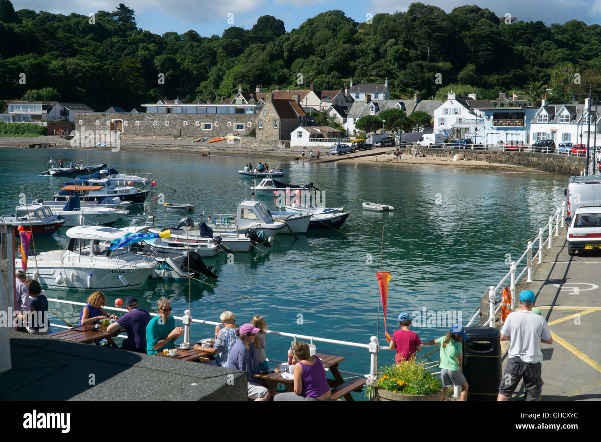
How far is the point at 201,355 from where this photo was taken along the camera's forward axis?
30.7 feet

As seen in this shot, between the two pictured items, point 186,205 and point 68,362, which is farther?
point 186,205

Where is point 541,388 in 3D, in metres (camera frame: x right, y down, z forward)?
(3.76, 2.61, 8.61)

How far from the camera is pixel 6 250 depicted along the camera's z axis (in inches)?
286

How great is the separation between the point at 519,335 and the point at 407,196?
46.0 metres

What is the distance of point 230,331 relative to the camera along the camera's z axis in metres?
9.40

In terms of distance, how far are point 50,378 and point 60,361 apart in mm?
380

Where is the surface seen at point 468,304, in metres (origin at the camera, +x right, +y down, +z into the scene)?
(6.65, 3.32, 21.81)

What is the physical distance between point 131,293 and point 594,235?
18.8m

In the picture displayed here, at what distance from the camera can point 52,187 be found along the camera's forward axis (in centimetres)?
5806

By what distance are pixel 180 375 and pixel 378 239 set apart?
30.2 meters

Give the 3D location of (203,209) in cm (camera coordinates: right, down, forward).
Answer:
(-809, -94, 4584)

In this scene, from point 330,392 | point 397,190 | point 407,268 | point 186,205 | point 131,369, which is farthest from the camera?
point 397,190

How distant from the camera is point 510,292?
15.3m

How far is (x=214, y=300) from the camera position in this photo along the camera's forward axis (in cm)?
2330

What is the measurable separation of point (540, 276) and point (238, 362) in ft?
44.4

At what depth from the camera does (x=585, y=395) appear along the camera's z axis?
9.48 metres

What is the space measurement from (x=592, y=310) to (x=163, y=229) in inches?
912

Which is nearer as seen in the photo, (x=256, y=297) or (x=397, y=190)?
(x=256, y=297)

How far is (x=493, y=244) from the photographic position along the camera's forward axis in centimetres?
3294

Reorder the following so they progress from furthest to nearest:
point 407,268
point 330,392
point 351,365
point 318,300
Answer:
point 407,268
point 318,300
point 351,365
point 330,392

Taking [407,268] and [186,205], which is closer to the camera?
[407,268]
